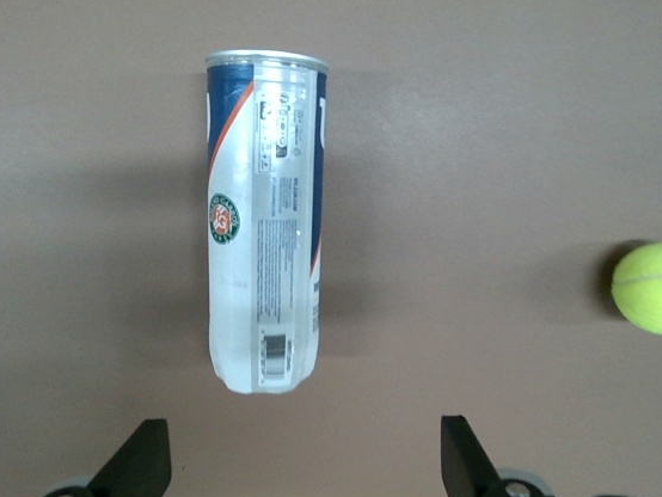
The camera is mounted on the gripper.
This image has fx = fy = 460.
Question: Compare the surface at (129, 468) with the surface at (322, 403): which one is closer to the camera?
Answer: surface at (129, 468)

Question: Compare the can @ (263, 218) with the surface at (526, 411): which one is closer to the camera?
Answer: can @ (263, 218)

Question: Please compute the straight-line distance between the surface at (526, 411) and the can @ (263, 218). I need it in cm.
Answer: 27.8

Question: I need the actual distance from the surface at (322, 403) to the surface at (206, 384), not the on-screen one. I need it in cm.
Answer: 9.5

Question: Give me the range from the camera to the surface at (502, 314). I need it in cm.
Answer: 36.5

